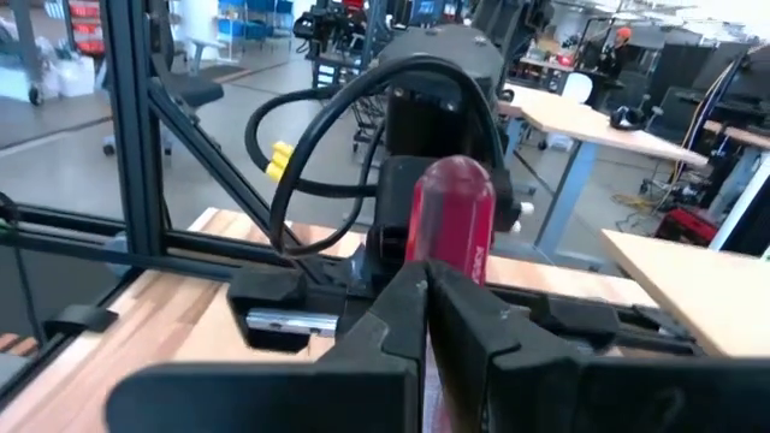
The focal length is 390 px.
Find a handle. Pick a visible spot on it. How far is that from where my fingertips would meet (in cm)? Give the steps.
Where the fingertips would meet: at (421, 280), depth ≈ 10.9 cm
Handle: at (454, 235), depth ≈ 11.9 cm
Forward = object depth - fingertip depth = 11.9 - 10.9 = 1.0 cm
Right of the fingertips ≈ 1.1 cm
Down from the fingertips ≈ -1.2 cm
Straight-line distance = √(forward² + right² + down²) = √(1.0² + 1.1² + (-1.2)²) = 1.9 cm
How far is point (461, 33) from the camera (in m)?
0.226
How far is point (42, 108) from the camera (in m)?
2.898
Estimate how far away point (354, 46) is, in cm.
200.2
